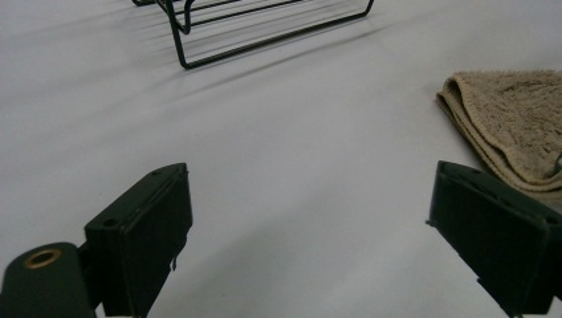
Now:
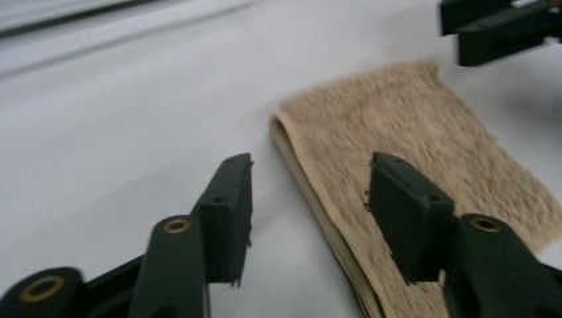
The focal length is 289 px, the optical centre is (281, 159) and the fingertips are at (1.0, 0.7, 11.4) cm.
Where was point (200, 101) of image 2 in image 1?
[376, 83]
